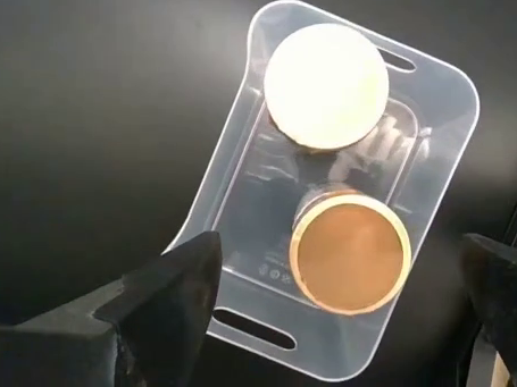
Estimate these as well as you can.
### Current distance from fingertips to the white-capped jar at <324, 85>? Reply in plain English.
It's 8.3 centimeters.

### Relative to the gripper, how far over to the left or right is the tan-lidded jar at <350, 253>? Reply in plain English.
It comes to 1.0 centimeters right.

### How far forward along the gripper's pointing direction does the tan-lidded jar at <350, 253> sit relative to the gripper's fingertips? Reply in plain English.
5.4 centimeters in the pointing direction.

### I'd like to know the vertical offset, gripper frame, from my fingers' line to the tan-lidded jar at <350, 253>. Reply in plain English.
Looks like 3.3 centimeters down.

